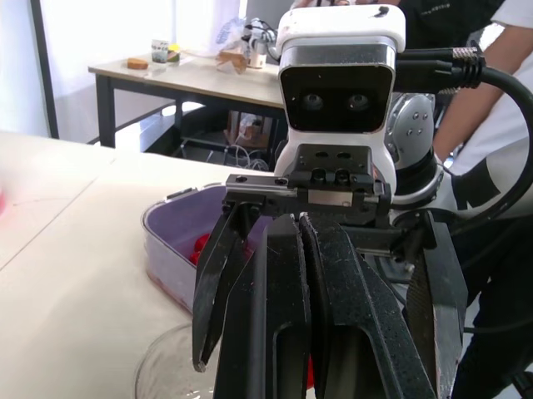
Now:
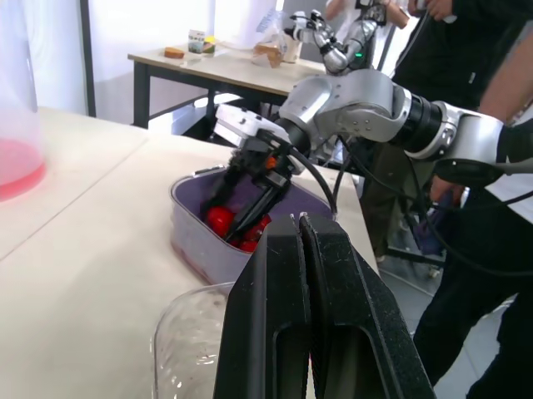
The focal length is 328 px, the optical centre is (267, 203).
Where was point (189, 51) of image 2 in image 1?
[153, 61]
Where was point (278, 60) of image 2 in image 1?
[243, 66]
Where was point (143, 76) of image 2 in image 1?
[106, 89]
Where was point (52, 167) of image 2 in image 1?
[11, 198]
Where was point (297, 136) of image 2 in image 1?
moved
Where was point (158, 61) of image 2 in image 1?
[121, 73]
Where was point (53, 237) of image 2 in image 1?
[18, 276]
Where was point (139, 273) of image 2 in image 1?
[115, 307]
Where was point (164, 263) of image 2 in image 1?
[141, 294]
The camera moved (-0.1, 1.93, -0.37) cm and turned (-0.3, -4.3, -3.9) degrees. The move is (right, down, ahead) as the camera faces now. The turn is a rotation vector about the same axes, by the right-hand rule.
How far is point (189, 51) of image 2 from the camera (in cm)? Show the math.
Same point in image 1: (153, 61)
Lens distortion: small
With the camera's turn undone = (153, 61) rotated by (0.3, 4.3, 3.9) degrees = (189, 56)
Shift in y = 56 − 51 = 5 px, too small to triangulate
Estimated depth ≈ 133.0 cm
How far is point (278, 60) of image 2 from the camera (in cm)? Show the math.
Same point in image 1: (243, 66)
Lens distortion: small
With the camera's turn undone = (243, 66) rotated by (0.3, 4.3, 3.9) degrees = (277, 64)
Shift in y = 64 − 60 = 4 px, too small to triangulate
Estimated depth ≈ 141.8 cm
